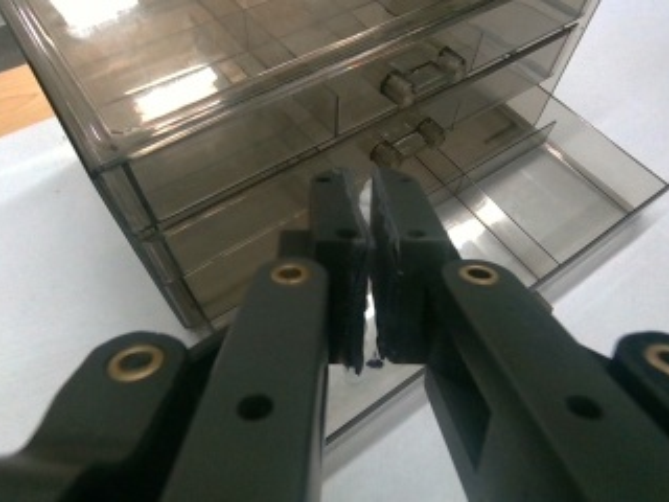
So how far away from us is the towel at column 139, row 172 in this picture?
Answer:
Towel not visible.
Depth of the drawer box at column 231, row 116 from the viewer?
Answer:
~13.3 cm.
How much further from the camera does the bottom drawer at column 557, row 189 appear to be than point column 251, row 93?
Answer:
~11.9 cm.
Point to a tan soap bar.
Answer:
Tan soap bar not visible.
